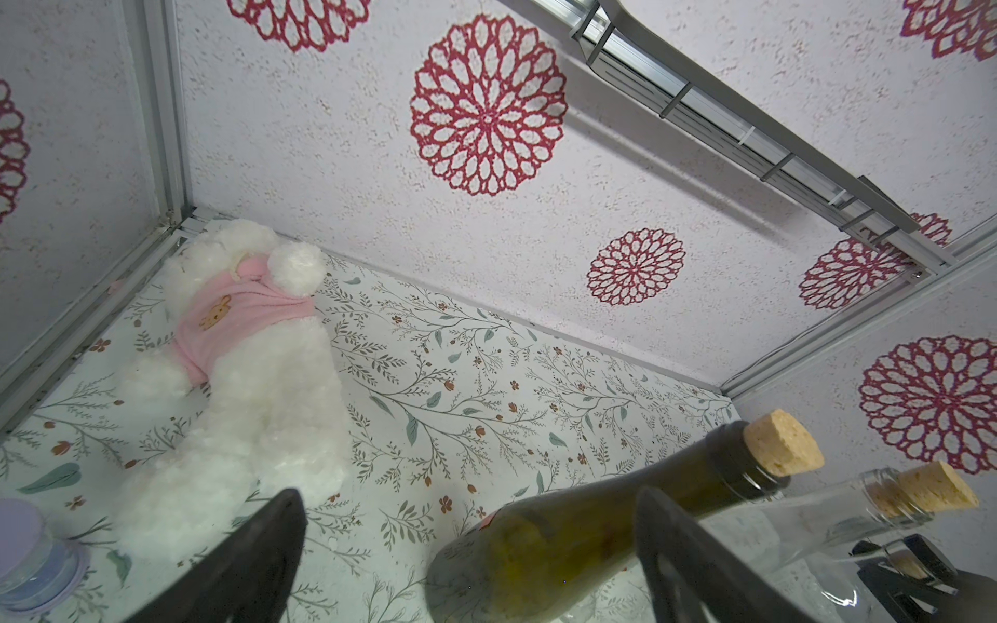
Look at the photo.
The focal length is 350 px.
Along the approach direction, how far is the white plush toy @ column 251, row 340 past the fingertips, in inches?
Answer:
8.2
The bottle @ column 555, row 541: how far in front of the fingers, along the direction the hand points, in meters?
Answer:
0.067
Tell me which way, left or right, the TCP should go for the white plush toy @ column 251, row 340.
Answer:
left
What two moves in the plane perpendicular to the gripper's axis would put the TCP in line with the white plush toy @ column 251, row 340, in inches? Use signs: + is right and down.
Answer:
[-8.0, 3.2]
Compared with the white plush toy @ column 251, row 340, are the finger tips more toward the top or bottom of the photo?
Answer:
bottom
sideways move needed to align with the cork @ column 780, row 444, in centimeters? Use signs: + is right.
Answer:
11.7
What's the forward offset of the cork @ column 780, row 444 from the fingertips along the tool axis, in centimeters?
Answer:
3.4
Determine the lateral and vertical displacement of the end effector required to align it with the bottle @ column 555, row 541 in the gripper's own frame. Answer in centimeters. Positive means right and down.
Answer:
[5.0, 12.9]
